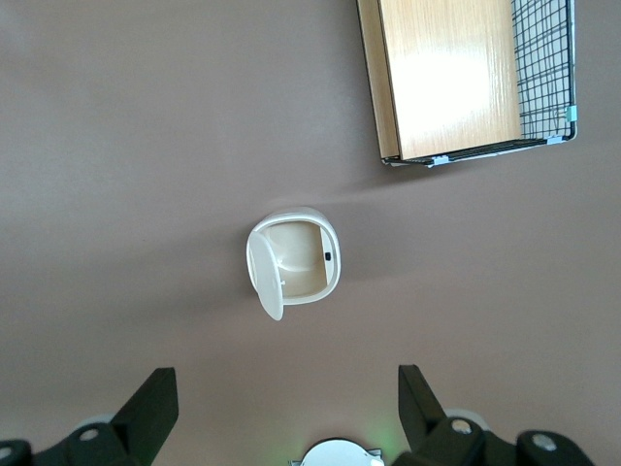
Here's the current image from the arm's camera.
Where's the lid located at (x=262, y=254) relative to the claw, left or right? left
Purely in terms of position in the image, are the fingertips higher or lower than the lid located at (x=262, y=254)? lower
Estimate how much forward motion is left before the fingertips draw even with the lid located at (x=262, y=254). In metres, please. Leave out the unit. 0.376
